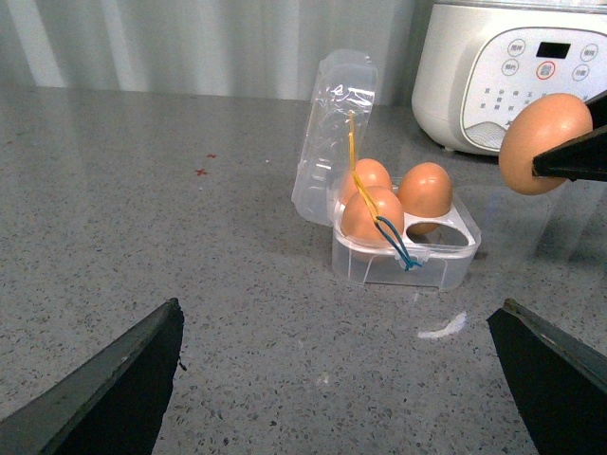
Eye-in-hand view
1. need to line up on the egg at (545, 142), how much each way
You'd go 5.2 inches right and 0.2 inches up.
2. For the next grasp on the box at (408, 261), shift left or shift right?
Right, I think.
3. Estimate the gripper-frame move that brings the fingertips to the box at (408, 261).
You'd move 2.3 inches right, 2.6 inches down and 4.7 inches forward.
